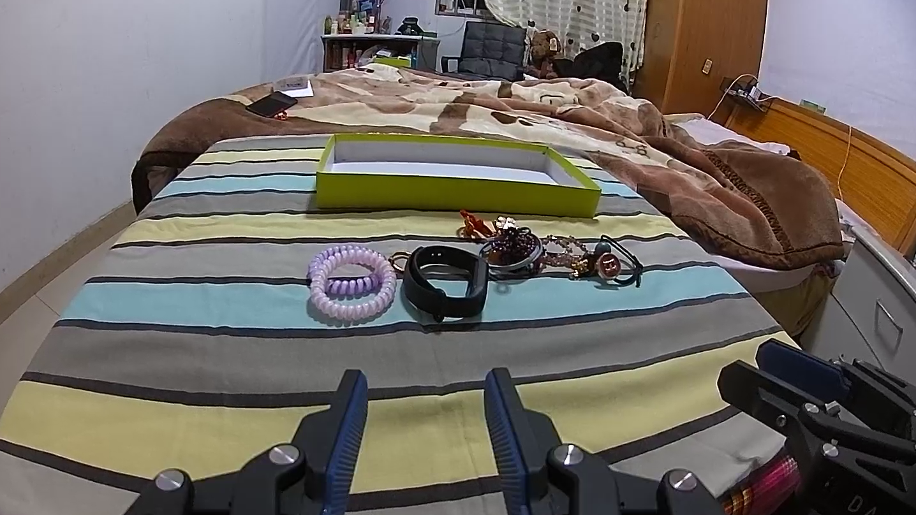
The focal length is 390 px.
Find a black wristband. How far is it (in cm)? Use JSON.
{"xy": [423, 296], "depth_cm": 23.0}
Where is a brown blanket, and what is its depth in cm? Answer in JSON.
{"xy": [756, 207], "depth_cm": 63.7}
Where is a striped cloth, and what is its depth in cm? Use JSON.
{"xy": [190, 357], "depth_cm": 18.4}
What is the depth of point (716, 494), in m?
0.13
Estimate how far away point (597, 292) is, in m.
0.27
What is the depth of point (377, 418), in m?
0.17
